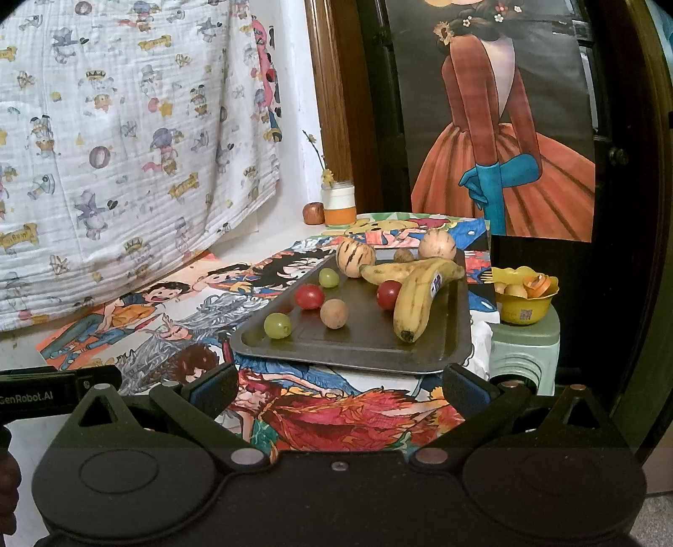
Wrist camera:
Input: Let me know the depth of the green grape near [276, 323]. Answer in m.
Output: 0.280 m.
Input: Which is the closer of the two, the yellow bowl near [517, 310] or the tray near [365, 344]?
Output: The tray.
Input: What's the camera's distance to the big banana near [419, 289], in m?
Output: 0.264 m.
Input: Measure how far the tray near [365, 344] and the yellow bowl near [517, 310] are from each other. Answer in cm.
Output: 57.9 cm.
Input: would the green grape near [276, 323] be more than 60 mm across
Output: No.
